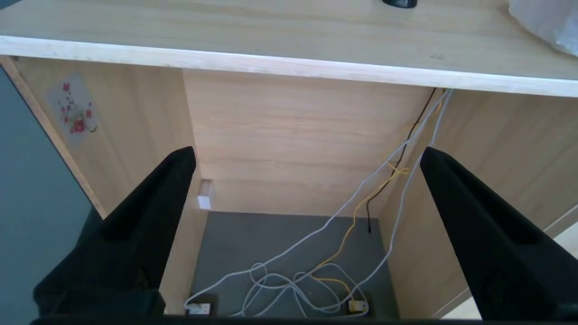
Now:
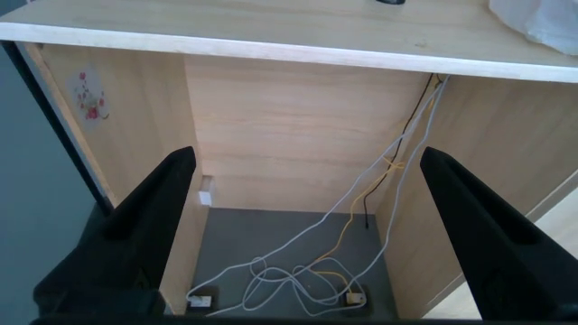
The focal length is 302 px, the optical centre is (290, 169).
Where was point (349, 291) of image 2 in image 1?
[352, 298]
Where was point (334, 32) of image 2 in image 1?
[341, 42]
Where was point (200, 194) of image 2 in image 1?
[199, 198]
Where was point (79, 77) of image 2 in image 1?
[62, 88]
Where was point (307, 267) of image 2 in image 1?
[308, 273]
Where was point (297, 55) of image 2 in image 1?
[300, 70]
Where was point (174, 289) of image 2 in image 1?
[172, 297]
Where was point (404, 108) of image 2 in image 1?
[409, 112]
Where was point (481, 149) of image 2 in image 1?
[492, 157]
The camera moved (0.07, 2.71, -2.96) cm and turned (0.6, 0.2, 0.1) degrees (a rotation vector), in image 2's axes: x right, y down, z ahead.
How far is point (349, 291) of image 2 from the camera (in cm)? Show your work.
Same point in image 1: (352, 298)
Lens distortion: small
Without the rotation = (352, 298) rotated by (-0.6, -0.2, -0.1) degrees = (351, 302)
Parallax in y = 302 - 291 = 11 px
Pixels from centre = 302 - 169 = 133 px
Depth = (focal length * move down - pixels from centre * move ahead) / parallax = (302 * 2.71 - 133 * (-2.96)) / 11 = (818.42 - (-393.68)) / 11 = 1212.1 / 11 = 110.2 cm
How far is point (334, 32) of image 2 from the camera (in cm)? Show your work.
Same point in image 1: (341, 42)
Lens distortion: small
Without the rotation = (341, 42) rotated by (-0.6, -0.2, -0.1) degrees = (339, 46)
Parallax in y = 46 - 32 = 14 px
Pixels from centre = 46 - 169 = -123 px
Depth = (focal length * move down - pixels from centre * move ahead) / parallax = (302 * 2.71 - (-123) * (-2.96)) / 14 = (818.42 - 364.08) / 14 = 454.34 / 14 = 32.5 cm
